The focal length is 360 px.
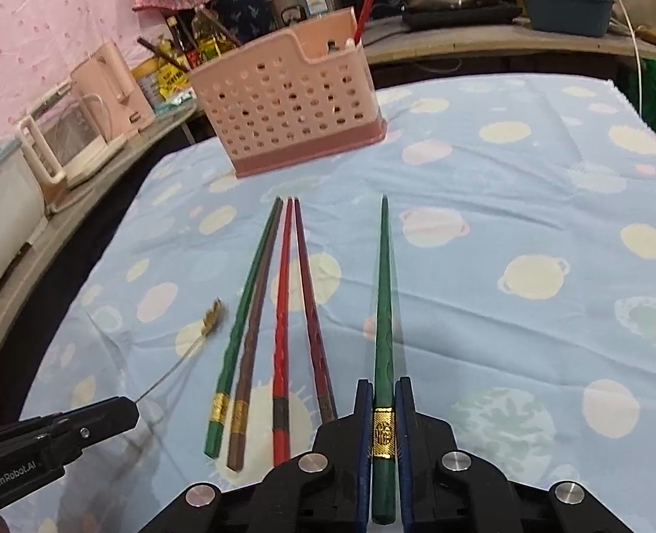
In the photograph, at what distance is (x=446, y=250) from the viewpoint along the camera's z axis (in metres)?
0.221

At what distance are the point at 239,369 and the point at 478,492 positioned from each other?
0.598 feet

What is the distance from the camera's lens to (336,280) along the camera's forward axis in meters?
0.237

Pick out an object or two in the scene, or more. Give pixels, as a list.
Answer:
- green chopstick (383, 282)
- pink kettle (106, 82)
- blue tub (565, 1)

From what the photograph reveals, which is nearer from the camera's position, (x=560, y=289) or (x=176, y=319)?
(x=560, y=289)

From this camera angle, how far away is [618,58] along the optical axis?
1.659 ft

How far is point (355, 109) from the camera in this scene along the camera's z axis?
349mm

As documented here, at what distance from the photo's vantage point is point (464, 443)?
13.6 cm

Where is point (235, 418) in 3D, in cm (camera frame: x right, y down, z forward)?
(-5.3, 8.1, 18.3)

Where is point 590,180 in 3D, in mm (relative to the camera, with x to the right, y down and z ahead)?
(196, -72, 221)

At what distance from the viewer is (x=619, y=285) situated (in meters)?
0.156

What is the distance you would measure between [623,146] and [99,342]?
1.727 ft

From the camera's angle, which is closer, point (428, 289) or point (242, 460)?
point (242, 460)

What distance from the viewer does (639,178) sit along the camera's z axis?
0.673 feet

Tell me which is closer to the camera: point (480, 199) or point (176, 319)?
point (480, 199)

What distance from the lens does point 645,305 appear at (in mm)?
141

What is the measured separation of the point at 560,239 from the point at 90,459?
36.5 centimetres

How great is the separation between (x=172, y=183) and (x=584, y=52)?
2.674ft
